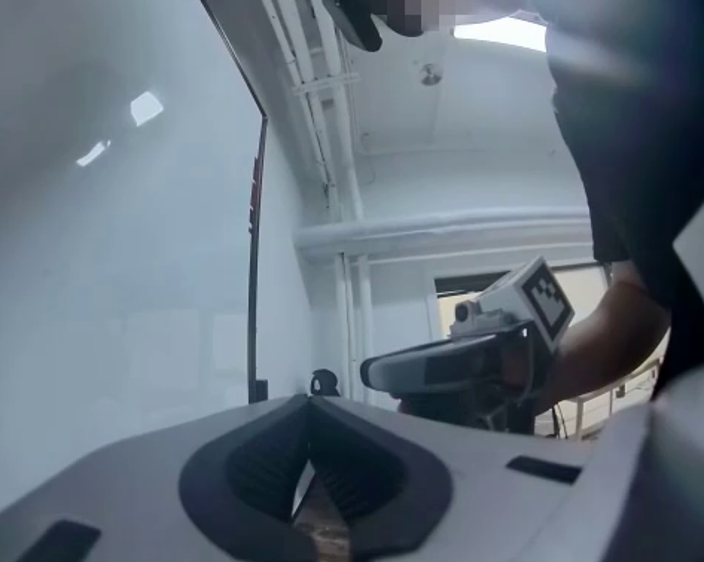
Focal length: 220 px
<question>Guess how far the surface at (347, 155) is from the lens. I need it in metres. Digits only.</question>
<answer>1.89</answer>
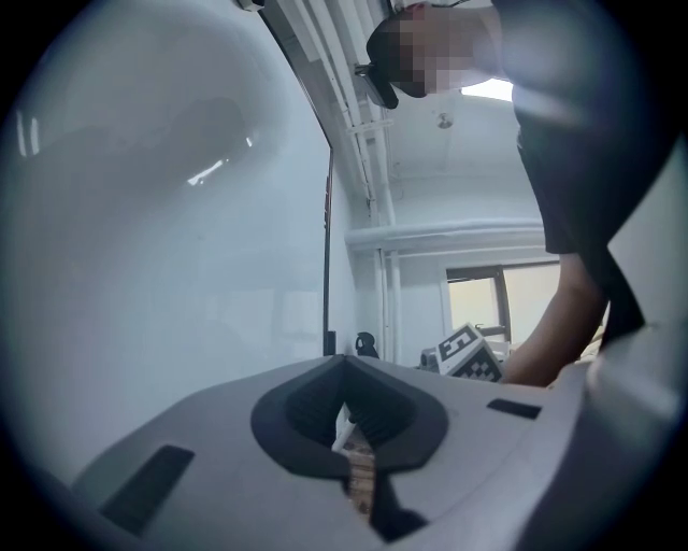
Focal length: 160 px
<question>Guess how far the surface at (240, 196) is from the lens. I need it in metres. Digits only.</question>
<answer>0.15</answer>
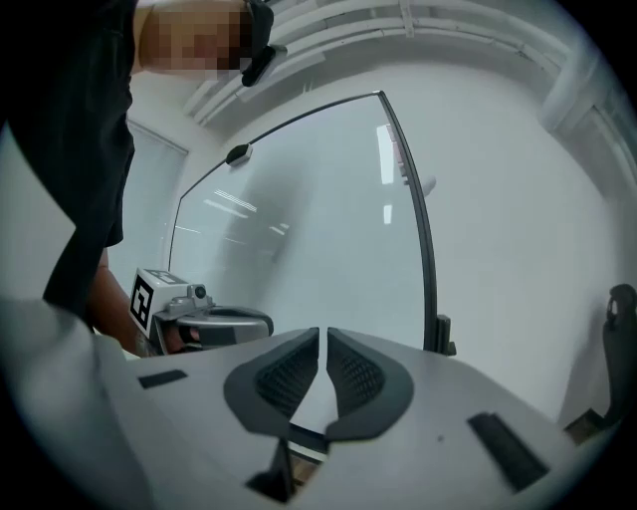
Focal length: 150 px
<question>Guess how far the surface at (401, 164) is from the lens. I need it in metres. Digits only.</question>
<answer>0.25</answer>
